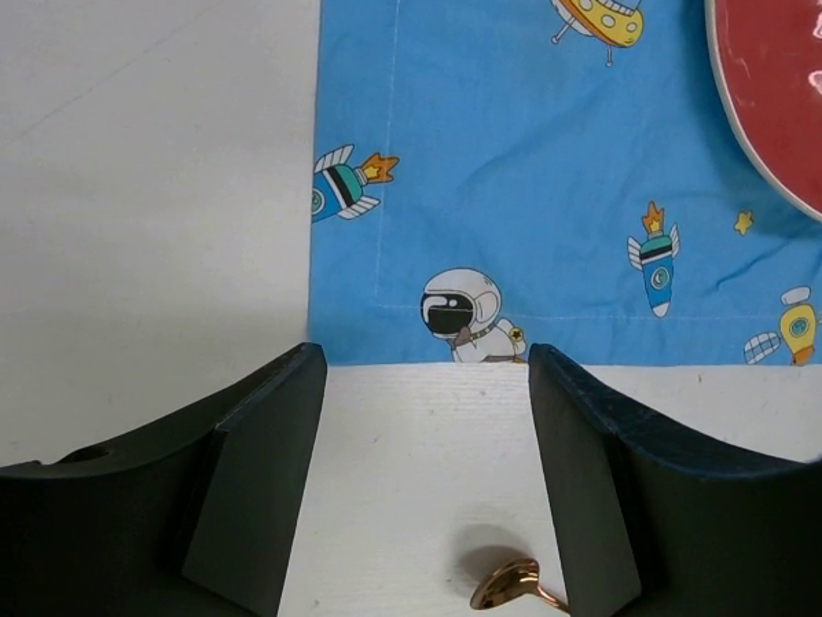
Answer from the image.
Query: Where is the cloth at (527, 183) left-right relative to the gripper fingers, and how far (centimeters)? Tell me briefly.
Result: Something like 4.2 centimetres to the right.
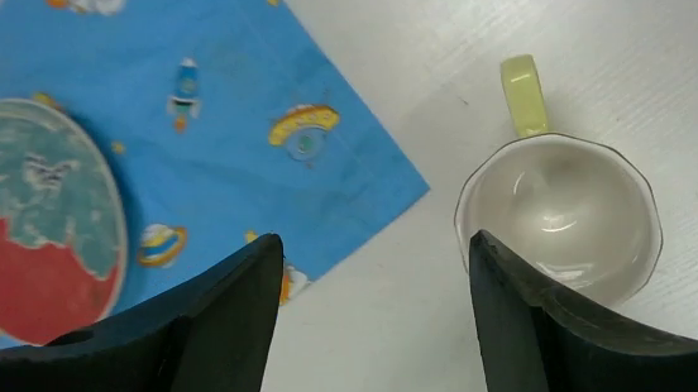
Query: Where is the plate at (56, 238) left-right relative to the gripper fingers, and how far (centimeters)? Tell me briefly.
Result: Something like 28.4 centimetres to the left.
